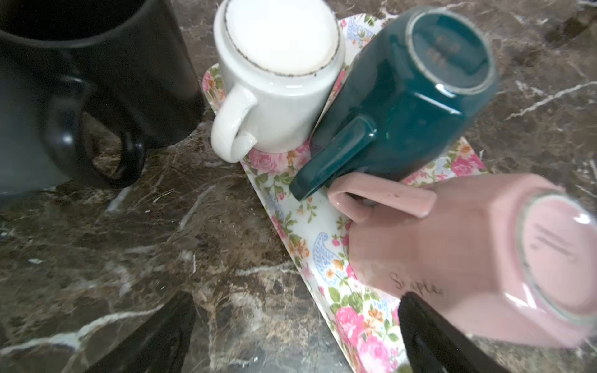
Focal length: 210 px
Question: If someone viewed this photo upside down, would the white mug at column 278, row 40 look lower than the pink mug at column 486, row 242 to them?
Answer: yes

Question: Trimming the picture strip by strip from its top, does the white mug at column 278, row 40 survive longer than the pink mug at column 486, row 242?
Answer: no

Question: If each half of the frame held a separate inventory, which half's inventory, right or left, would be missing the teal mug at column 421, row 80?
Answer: left

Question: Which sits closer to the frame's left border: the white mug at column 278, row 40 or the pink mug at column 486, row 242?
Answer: the white mug

